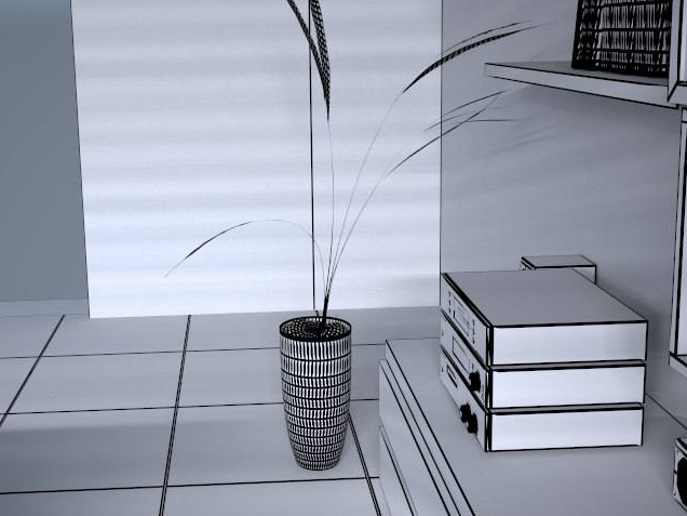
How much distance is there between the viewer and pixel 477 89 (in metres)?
3.76

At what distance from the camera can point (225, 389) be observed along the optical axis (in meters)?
3.58

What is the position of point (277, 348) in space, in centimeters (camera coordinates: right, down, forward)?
(-28, 38, 403)

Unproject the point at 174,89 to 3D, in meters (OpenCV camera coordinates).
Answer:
(-0.77, -0.76, 4.25)

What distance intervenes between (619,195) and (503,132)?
103 centimetres

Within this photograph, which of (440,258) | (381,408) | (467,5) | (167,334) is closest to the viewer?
(381,408)

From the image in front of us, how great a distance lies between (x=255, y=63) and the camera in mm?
4262

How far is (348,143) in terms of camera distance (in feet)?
14.4

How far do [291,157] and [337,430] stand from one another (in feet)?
5.92

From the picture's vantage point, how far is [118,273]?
441 centimetres

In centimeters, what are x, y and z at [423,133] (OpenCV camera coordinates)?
(37, -58, 443)

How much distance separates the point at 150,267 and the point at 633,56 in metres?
3.03

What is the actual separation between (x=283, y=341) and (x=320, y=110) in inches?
69.9

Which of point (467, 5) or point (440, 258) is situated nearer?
point (467, 5)

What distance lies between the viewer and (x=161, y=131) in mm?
4284

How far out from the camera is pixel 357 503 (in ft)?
9.01

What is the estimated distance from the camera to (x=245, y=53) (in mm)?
4249

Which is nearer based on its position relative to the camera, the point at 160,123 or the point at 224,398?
the point at 224,398

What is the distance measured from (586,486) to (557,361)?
0.24 metres

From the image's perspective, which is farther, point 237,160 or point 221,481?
point 237,160

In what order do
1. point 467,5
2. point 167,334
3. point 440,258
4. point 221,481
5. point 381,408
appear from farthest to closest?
point 440,258 > point 167,334 > point 467,5 > point 221,481 > point 381,408

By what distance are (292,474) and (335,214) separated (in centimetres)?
178

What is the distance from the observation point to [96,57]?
13.7 feet
